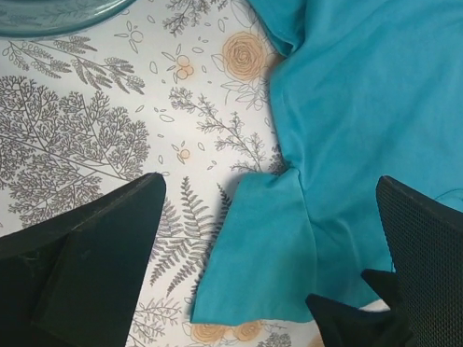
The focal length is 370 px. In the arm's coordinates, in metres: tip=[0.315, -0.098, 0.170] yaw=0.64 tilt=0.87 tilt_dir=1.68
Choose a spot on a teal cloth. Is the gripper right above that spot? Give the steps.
Teal cloth: at (410, 81)
Where the gripper would land: (166, 134)
Gap right in the picture: about 0.246 m
Gap up in the picture: about 0.040 m
Picture right, in the arm's axes = (cos(yaw), sin(yaw)) = (cos(0.64), sin(0.64)) = (0.802, 0.597)
Picture up, in the arm's axes = (-sin(yaw), cos(yaw)) = (-0.597, 0.802)
Move = gap right * picture right + gap up * picture up = 0.246 * (0.802, 0.597) + 0.040 * (-0.597, 0.802) = (0.173, 0.179) m
Goal = tip + move = (0.315, -0.098) + (0.173, 0.179) = (0.488, 0.081) m
Length of the move = sqrt(0.173^2 + 0.179^2) = 0.249 m
Lined up (within 0.02 m)? 0.249 >= 0.02, so no
